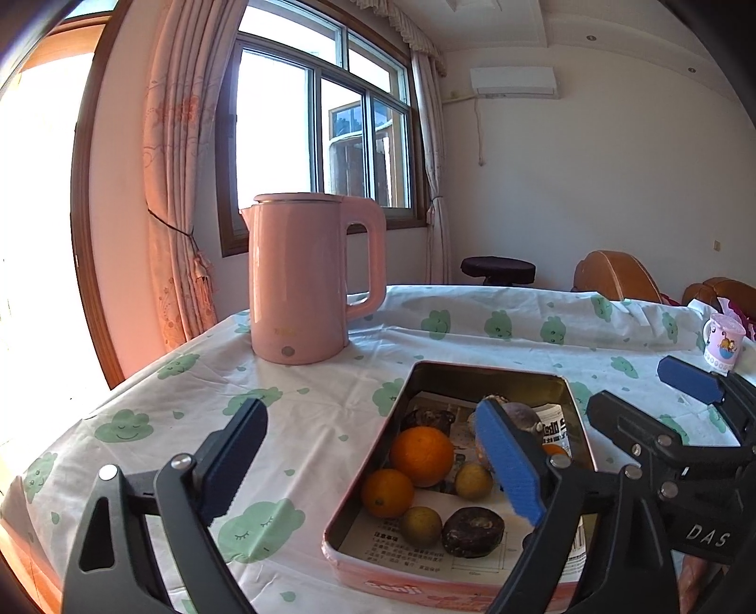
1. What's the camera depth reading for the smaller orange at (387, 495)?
The depth is 143 mm.
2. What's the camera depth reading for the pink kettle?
The depth is 349 mm.
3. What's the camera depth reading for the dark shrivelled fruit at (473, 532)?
The depth is 120 mm.
